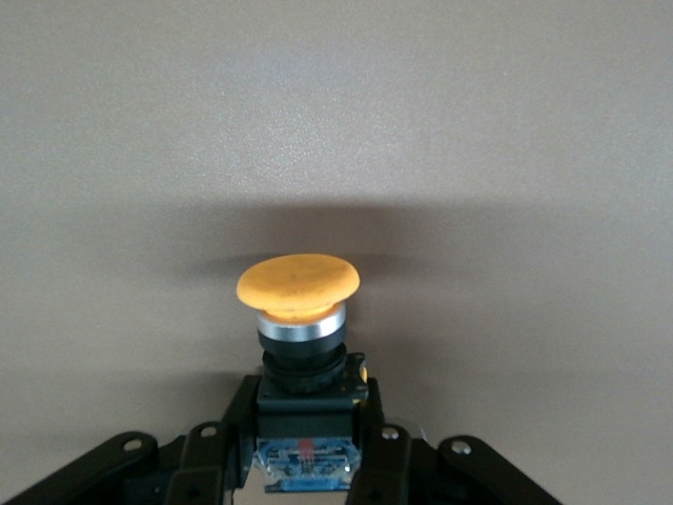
<question>Which of the two, the orange-yellow cap at (299, 286) or pixel (450, 360), is further from the camera?</question>
<answer>pixel (450, 360)</answer>
<question>Depth reading at pixel (347, 294) in millimeters? Number only.</question>
<answer>130</answer>
<question>From where this photo was taken, how far away is pixel (607, 214) in millimeters? Number only.</question>
<answer>153</answer>
<question>distance from camera to pixel (228, 36) in millimeters? Number only.</question>
<answer>143</answer>
<question>Looking at this photo, what's the depth of pixel (652, 447) in millimeters? Number only.</question>
<answer>169</answer>
<question>Give the depth of pixel (106, 139) relative to the camera. Report lengths in millimeters. Number only.</question>
<answer>148</answer>
<question>What distance separates pixel (128, 248) from the camera in millimeters? Number only.</question>
<answer>155</answer>
<question>Straight-line distance, the orange-yellow cap at (299, 286) to pixel (228, 36) in millimeters? Number only.</question>
<answer>92</answer>
